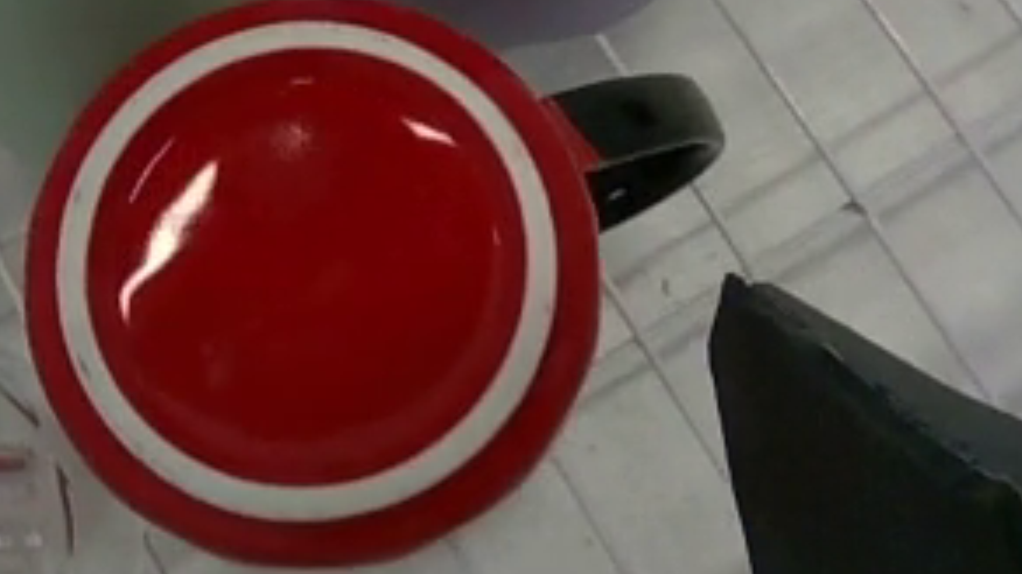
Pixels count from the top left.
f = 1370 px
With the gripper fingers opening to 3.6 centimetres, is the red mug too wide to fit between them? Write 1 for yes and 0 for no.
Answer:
1
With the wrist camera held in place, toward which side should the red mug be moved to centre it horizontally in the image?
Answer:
Right.
